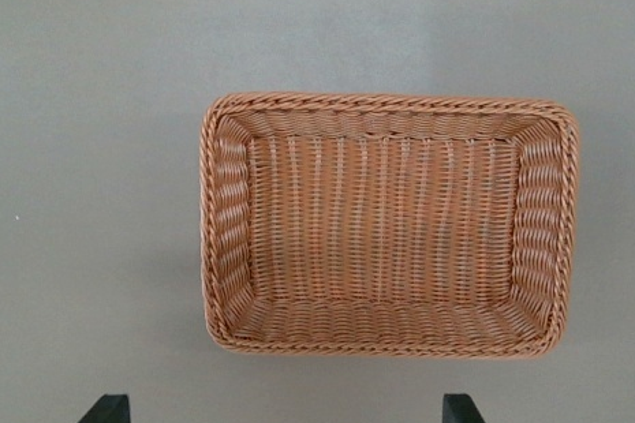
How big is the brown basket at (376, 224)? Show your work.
Actual size ≈ 33.7 cm
Edge pixels: (202, 220), (572, 229)
Apparent size = sqrt((572 - 202)^2 + (229 - 220)^2) = 370 px
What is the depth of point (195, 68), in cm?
52.5
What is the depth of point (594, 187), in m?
0.54
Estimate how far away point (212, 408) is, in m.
0.57
